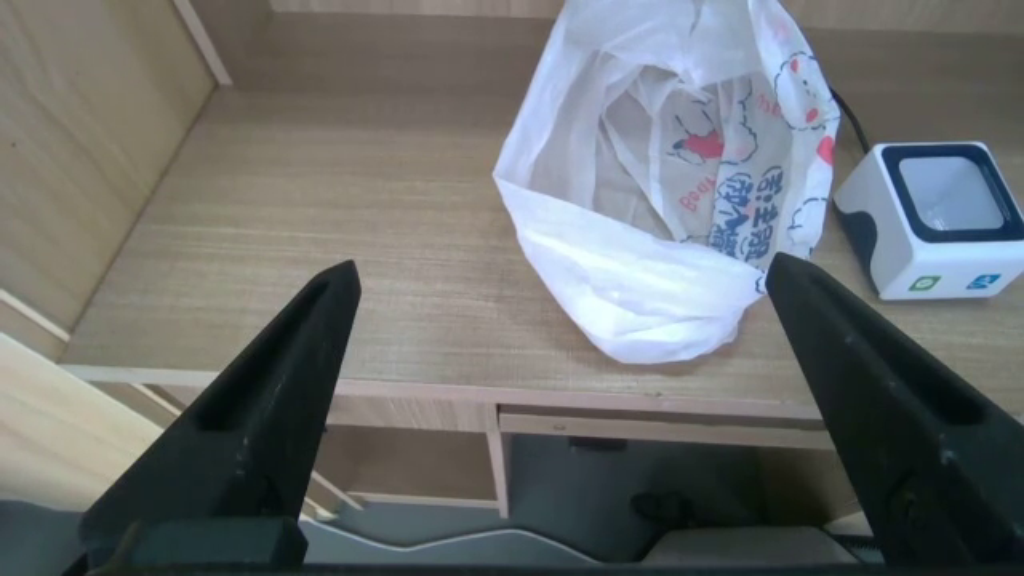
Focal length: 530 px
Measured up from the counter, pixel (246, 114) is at 0.0 cm.
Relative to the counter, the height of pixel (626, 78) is 2.5 cm.
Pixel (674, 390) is 0.0 cm above the counter.
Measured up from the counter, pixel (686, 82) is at 1.8 cm.
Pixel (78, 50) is 11.5 cm above the counter.
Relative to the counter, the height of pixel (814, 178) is 7.7 cm.
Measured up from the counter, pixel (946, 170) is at 6.4 cm.
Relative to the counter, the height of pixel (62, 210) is 5.6 cm.
